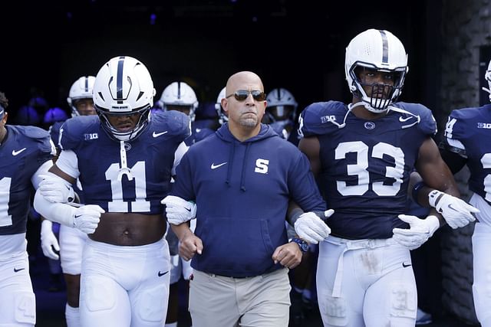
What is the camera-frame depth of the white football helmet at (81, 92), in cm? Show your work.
Opposite edges: (85, 76), (74, 116)
Actual span across the view ≈ 33.8 cm
Span in the image = √((85 − 74)² + (116 − 76)²) = 41 px
Focal length ≈ 1680 px
Depth = focal length × actual span ÷ span in the image = 1680 × 33.8 ÷ 41 = 1385.0 cm
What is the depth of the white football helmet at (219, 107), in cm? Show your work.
Opposite edges: (220, 90), (223, 124)
Actual span across the view ≈ 29.1 cm
Span in the image = √((223 − 220)² + (124 − 90)²) = 34 px
Depth = focal length × actual span ÷ span in the image = 1680 × 29.1 ÷ 34 = 1437.9 cm
